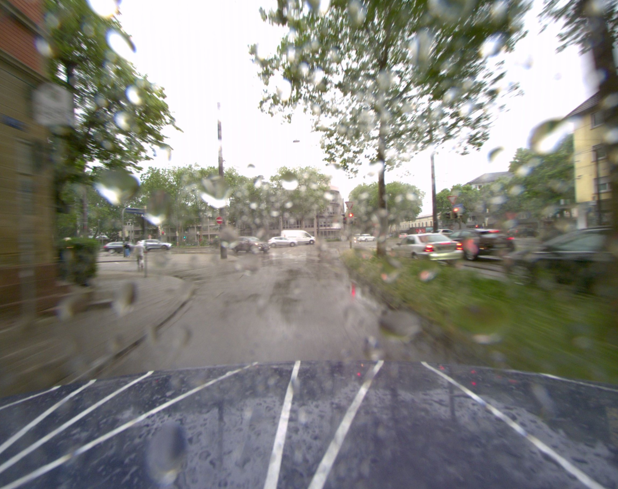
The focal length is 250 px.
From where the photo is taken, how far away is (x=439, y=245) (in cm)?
1024

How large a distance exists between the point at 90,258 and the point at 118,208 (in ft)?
271

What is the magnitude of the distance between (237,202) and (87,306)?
64697 mm

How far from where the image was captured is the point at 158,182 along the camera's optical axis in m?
53.3

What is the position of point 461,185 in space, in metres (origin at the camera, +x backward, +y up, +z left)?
(-62.12, 14.49, -37.33)

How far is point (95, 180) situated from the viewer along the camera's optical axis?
10328 mm

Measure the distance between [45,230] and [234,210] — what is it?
58.7 m

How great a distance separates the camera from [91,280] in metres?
7.43

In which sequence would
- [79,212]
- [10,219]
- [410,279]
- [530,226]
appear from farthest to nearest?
[530,226] → [79,212] → [410,279] → [10,219]

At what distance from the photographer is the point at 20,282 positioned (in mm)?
3941

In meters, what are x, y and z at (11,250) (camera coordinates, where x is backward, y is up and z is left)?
(-3.99, -0.11, 5.14)

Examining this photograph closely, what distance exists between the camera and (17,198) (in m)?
3.88

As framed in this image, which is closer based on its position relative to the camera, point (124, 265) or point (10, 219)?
point (10, 219)

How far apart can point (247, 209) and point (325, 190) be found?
21852 mm

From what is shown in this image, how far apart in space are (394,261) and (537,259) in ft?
16.3

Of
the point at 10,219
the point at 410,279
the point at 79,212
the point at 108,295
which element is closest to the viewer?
the point at 10,219

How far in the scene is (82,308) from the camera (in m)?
5.05

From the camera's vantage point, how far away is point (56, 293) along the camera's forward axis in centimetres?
486

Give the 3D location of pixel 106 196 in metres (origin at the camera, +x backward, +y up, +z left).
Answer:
(-71.35, 14.35, 61.71)

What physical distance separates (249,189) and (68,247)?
60.8 m

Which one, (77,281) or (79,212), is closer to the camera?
(77,281)

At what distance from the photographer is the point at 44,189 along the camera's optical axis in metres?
4.56

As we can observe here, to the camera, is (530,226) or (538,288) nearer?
(538,288)
